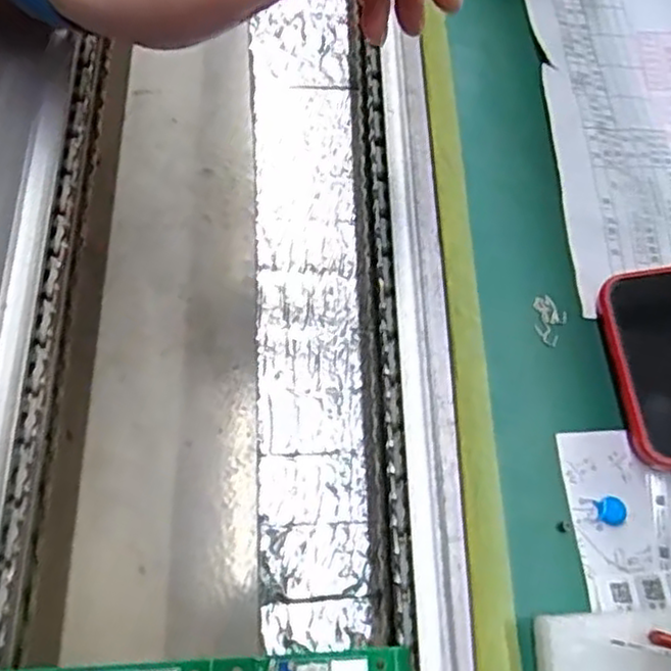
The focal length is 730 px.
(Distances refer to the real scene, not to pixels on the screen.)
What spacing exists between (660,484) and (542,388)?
5.4cm

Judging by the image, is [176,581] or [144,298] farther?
[144,298]

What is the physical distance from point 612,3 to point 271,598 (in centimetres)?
33.4

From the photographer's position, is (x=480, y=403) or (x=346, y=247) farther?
(x=346, y=247)

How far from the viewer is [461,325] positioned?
0.274 m

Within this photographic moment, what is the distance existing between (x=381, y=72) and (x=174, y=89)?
17.0 centimetres

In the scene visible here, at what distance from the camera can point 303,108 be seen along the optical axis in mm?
443

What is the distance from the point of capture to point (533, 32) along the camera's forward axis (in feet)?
1.128

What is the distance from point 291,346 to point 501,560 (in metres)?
0.175

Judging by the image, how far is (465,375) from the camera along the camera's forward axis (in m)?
0.269

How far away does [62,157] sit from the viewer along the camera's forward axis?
308 millimetres

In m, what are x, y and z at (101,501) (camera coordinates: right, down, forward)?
(-0.111, 0.079, 0.364)

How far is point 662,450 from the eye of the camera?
0.264 meters

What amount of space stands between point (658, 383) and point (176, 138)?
0.301m

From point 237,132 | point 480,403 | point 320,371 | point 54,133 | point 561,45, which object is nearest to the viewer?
point 480,403

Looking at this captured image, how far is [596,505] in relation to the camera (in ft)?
0.877

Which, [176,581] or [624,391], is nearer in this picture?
[624,391]

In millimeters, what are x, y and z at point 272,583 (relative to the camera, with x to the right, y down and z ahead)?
(-29, 113, 350)

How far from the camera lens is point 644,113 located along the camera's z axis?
0.331 meters

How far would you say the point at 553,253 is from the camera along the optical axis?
0.988 ft

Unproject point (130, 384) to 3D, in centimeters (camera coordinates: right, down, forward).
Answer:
(-10.4, 2.4, 38.2)

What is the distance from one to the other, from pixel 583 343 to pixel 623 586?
0.089 m

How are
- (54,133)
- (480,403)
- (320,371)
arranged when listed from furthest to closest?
(320,371) > (54,133) > (480,403)
